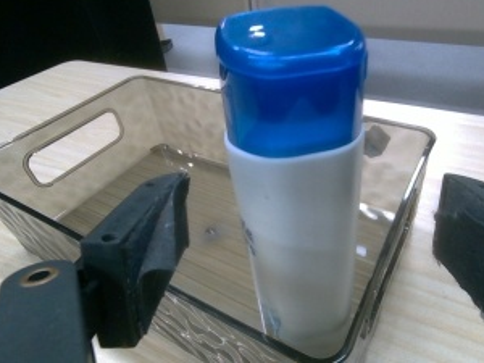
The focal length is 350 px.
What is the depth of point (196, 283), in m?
0.230
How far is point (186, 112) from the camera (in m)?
0.320
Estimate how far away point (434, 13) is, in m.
1.342
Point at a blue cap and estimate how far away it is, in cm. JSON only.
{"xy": [292, 52], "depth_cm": 6.7}
